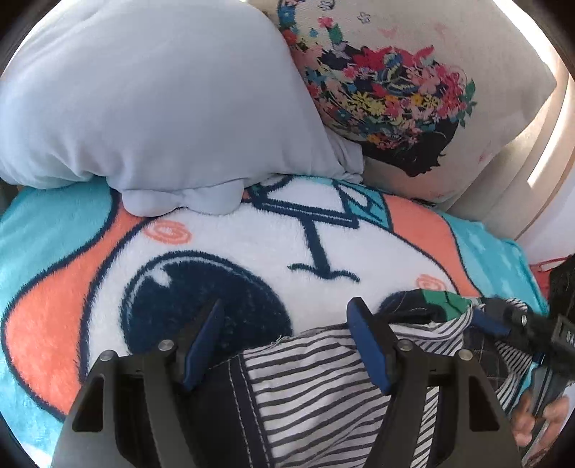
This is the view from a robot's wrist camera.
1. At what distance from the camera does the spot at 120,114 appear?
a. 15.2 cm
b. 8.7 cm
b.
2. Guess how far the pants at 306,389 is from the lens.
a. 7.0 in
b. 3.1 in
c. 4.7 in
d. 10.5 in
b.
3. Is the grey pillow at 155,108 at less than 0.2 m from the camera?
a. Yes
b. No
a.
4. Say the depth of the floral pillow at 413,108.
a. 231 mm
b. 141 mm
b.
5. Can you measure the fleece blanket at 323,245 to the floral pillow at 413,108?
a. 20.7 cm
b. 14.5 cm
b.
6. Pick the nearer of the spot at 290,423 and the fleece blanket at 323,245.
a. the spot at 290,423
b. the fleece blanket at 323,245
a.
